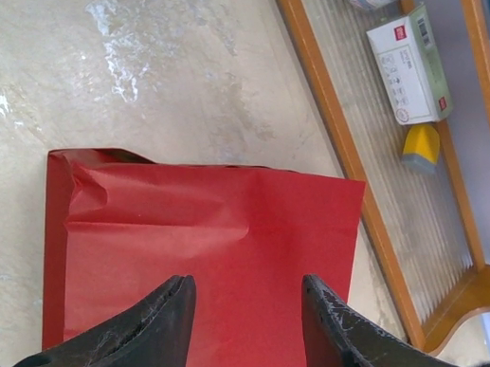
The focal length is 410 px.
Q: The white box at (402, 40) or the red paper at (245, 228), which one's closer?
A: red paper
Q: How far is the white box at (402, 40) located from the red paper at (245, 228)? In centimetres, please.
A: 26.5
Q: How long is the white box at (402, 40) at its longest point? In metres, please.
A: 0.108
